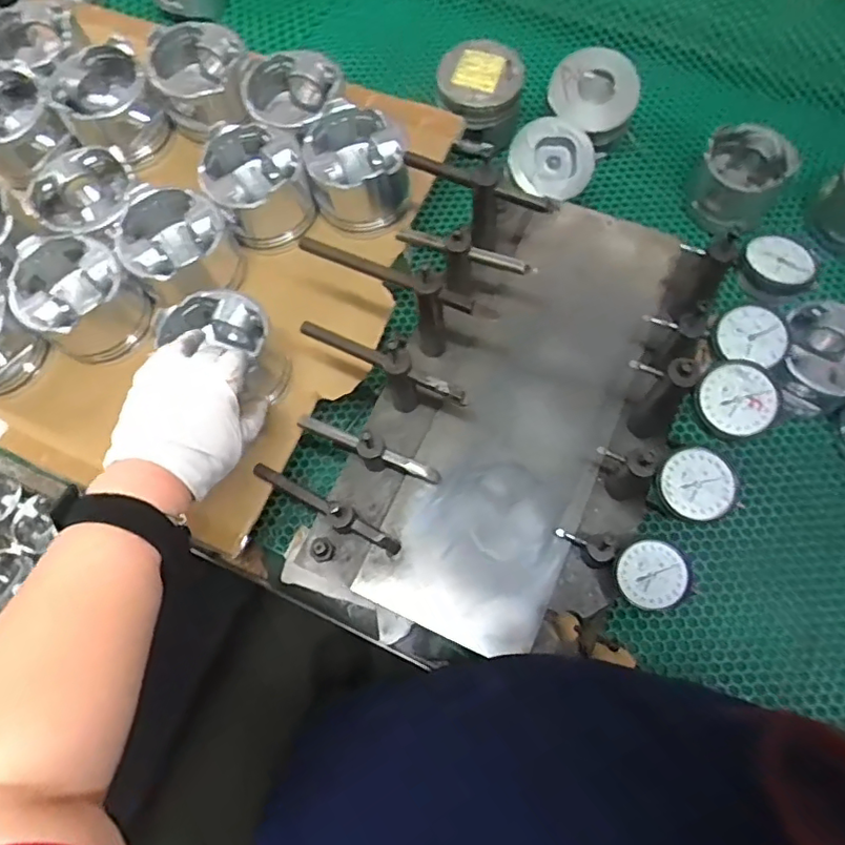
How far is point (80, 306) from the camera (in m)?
0.531
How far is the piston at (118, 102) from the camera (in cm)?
65.6
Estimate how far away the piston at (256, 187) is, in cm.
61.3
